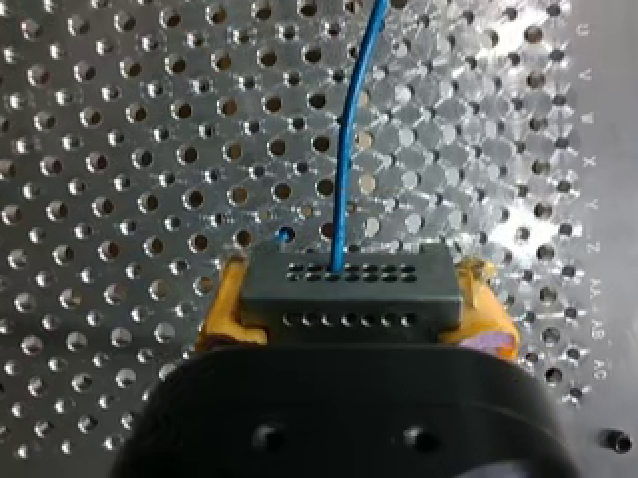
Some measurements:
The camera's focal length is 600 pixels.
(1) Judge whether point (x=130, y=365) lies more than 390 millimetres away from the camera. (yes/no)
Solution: No.
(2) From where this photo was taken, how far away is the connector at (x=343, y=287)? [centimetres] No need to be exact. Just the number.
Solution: 12
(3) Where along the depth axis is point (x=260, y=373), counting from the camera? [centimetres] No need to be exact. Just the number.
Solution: 8
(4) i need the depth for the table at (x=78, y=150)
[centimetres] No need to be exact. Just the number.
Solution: 28
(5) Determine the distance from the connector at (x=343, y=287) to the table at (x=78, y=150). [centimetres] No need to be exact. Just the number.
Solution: 20
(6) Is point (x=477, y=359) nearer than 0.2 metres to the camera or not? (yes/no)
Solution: Yes.
